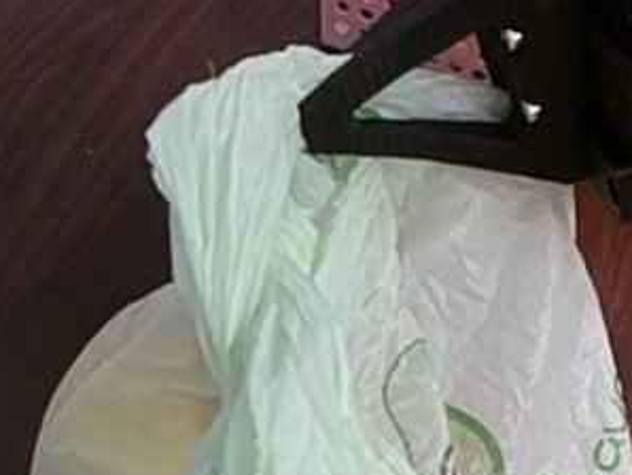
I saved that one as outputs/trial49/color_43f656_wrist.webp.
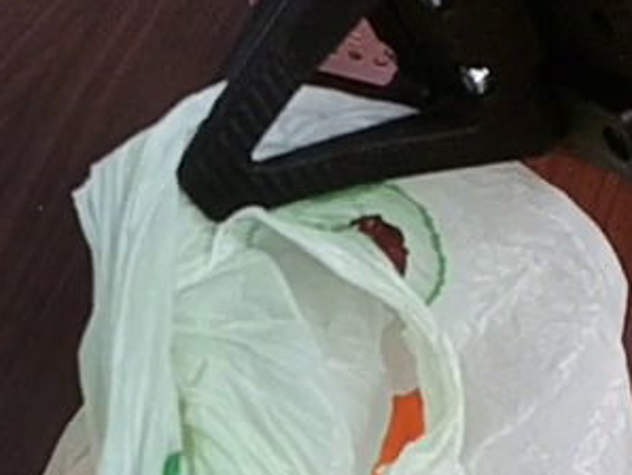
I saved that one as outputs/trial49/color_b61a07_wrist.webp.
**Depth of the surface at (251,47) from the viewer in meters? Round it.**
0.14 m

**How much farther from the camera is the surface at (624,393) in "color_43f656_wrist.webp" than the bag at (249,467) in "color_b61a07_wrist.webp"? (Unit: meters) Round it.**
0.21 m

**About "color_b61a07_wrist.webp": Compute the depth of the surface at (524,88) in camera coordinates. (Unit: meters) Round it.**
0.14 m

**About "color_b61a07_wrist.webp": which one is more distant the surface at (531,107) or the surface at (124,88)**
The surface at (124,88)

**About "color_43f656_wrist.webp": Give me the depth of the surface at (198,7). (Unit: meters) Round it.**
0.48 m

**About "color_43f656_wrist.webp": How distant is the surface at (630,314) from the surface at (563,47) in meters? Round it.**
0.24 m

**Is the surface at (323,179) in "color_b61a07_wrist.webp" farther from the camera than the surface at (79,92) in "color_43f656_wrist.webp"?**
No

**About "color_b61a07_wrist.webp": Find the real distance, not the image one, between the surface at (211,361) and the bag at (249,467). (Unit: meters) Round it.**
0.02 m

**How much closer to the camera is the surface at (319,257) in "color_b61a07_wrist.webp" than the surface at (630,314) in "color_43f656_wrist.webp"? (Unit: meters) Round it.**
0.21 m

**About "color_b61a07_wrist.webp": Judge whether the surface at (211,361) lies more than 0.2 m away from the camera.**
No

